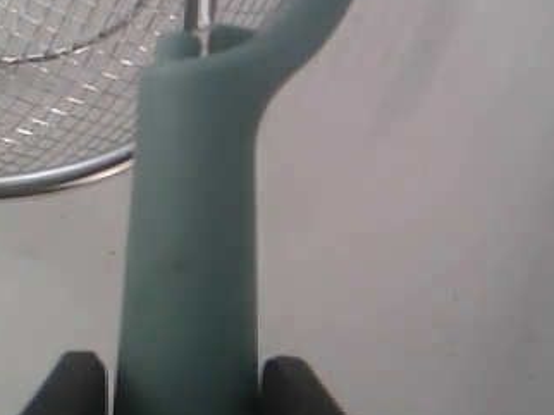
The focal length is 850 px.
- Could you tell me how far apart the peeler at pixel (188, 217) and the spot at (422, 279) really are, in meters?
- Somewhere around 0.173 m.
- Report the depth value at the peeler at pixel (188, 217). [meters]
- Somewhere near 0.111 m.
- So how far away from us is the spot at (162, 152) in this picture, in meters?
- That's 0.115 m.
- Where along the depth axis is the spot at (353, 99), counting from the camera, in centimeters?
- Estimated at 27.3 cm.
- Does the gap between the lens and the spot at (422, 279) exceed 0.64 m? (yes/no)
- No
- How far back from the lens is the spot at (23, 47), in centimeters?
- It's roughly 27.0 cm from the lens.
